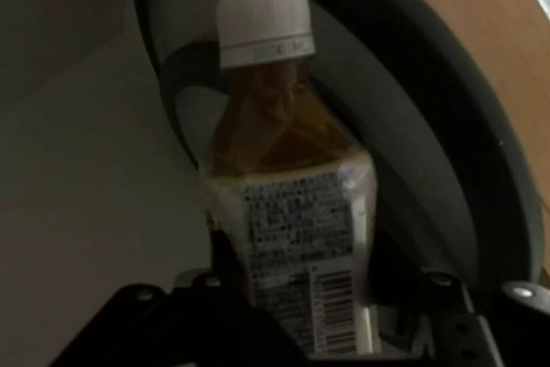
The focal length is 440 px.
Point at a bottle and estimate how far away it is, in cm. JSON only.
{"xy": [287, 173], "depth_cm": 14.2}
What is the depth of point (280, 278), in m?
0.149
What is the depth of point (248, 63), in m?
0.143
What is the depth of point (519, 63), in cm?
17.9
